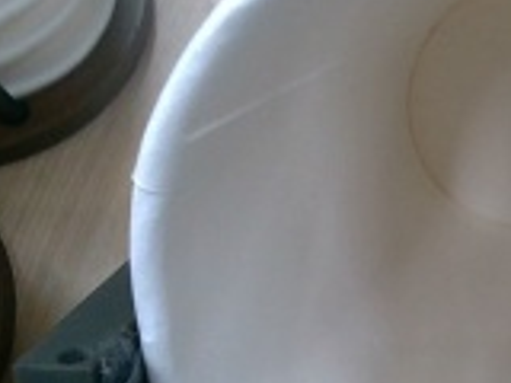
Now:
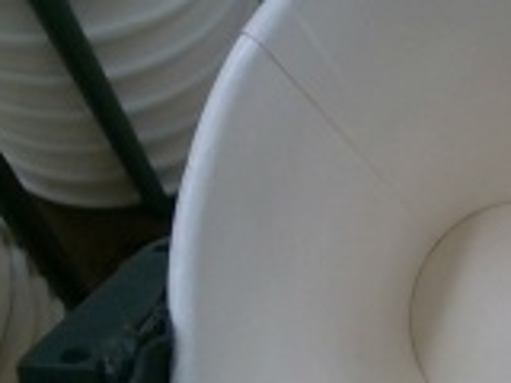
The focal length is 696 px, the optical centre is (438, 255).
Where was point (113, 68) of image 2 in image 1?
out of view
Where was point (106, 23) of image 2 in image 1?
out of view
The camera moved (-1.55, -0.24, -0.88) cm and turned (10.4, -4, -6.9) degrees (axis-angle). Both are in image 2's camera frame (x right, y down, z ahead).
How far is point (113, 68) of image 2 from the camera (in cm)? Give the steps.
Match in image 1: out of view, so can't triangulate
Estimated depth: about 15.5 cm
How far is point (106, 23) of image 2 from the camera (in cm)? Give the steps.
Match in image 1: out of view, so can't triangulate
Estimated depth: about 14.4 cm
